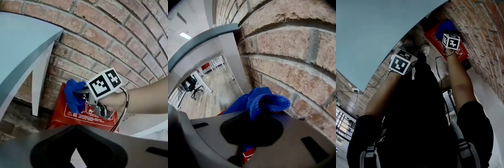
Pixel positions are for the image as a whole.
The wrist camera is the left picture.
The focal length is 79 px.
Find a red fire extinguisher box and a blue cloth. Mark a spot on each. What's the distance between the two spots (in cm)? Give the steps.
Red fire extinguisher box: pixel (70, 113), depth ≈ 31.3 cm
Blue cloth: pixel (74, 93), depth ≈ 33.4 cm
Difference in the image plane ≈ 8.2 cm
Depth difference = 33.4 − 31.3 = 2.1 cm
Straight-line distance = √(difference in the image plane² + depth difference²) = √(8.2² + 2.1²) = 8.5 cm
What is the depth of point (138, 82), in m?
0.418
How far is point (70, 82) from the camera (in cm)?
36.3
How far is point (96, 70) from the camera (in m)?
0.382
